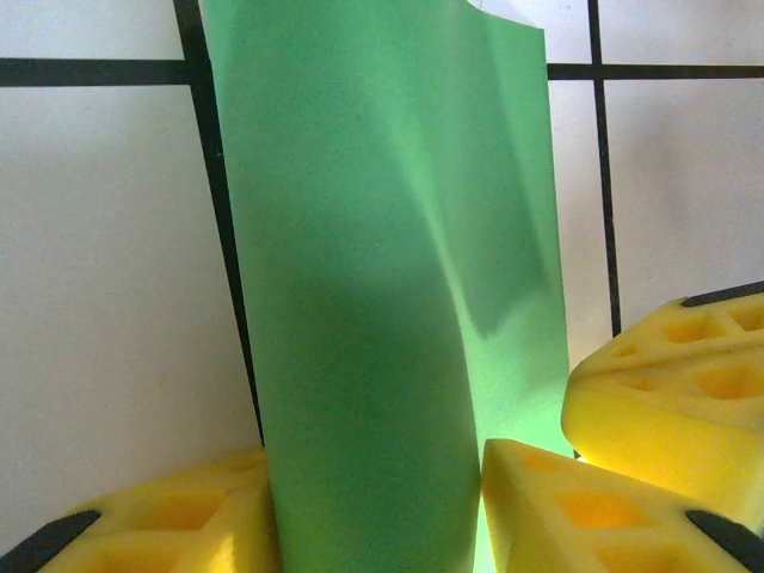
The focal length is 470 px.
- remaining stroke from the jaw tips to the green sheet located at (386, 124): 1.0 cm.
- pre-approach fingertip alignment for the green sheet: Left by 0.0 cm / up by 6.2 cm.
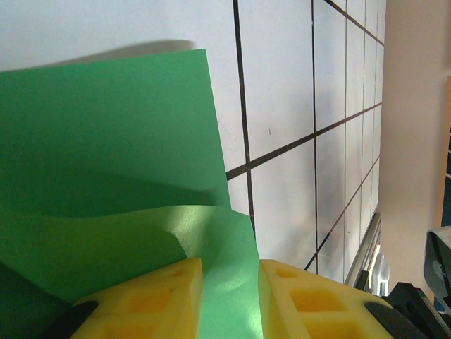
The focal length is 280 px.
- pre-approach fingertip alignment for the green paper located at (103, 138): Left by 3.2 cm / up by 4.9 cm.
